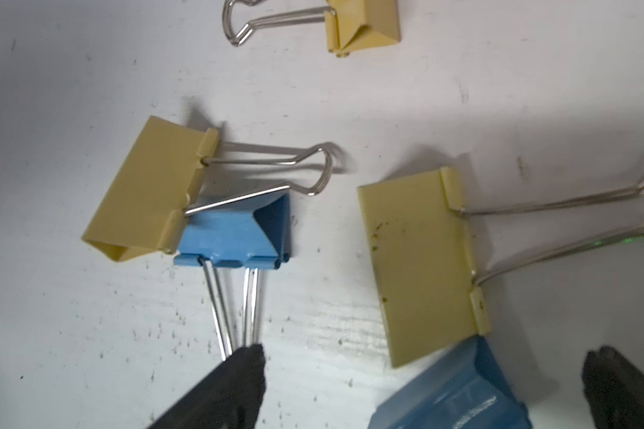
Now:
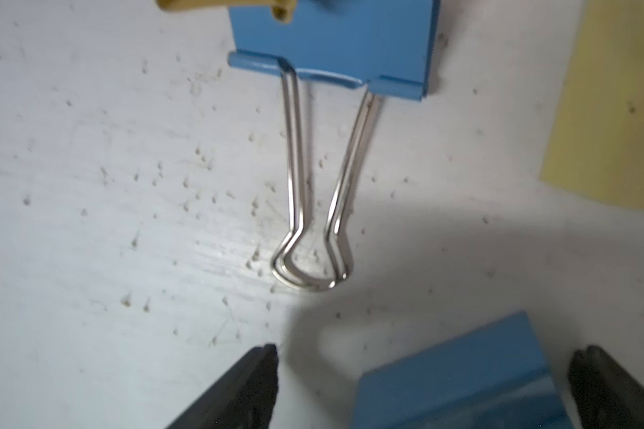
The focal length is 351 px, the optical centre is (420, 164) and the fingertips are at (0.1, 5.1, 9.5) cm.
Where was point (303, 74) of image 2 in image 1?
[215, 261]
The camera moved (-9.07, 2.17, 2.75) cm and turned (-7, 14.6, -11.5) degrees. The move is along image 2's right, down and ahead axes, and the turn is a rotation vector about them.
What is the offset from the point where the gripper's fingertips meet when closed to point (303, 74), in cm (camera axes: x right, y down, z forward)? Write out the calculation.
Same point in image 1: (215, 261)
Lens distortion: small
With the camera's turn undone = (215, 261) rotated by (7, -14.6, 11.5) degrees = (62, 172)
Parallax in x = 62 - 303 = -241 px
Pixels from centre = 62 - 420 = -358 px
Depth = (focal length * move right - pixels from centre * move ahead) / parallax = (351 * (-9.07) - (-358) * 2.75) / (-241) = (-3183.57 - (-984.5)) / (-241) = -2199.07 / (-241) = 9.1 cm
Right of the camera ≈ -3.1 cm
Down from the camera ≈ -2.2 cm
Offset = (right, down, depth) - fingertips = (-3.1, -2.2, 9.1) - (0.1, 5.1, 9.5) = (-3.2, -7.3, -0.4) cm
Would the fingertips close on that exact spot? no
